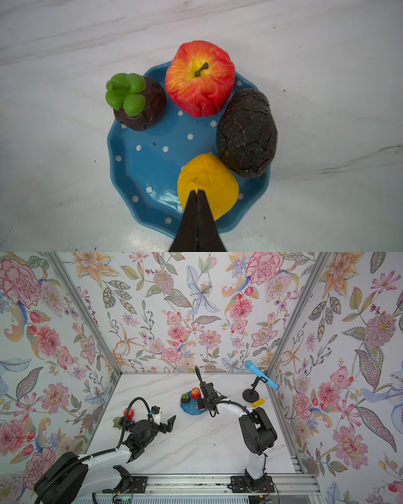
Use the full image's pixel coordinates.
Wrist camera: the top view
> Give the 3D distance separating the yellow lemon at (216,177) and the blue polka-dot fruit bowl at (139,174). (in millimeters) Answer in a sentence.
The Euclidean distance from the yellow lemon at (216,177) to the blue polka-dot fruit bowl at (139,174) measures 109 mm.
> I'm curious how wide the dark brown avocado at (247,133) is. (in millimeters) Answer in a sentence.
A gripper closing on the dark brown avocado at (247,133) needs an opening of about 50 mm.
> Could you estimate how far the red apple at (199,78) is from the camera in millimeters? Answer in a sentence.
The depth of the red apple at (199,78) is 120 mm.
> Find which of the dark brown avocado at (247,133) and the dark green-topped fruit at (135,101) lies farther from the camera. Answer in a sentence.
Of the dark brown avocado at (247,133) and the dark green-topped fruit at (135,101), the more remote from the camera is the dark green-topped fruit.
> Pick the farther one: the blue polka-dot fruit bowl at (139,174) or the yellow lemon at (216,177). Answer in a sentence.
Between the blue polka-dot fruit bowl at (139,174) and the yellow lemon at (216,177), the one lying at greater depth is the blue polka-dot fruit bowl.
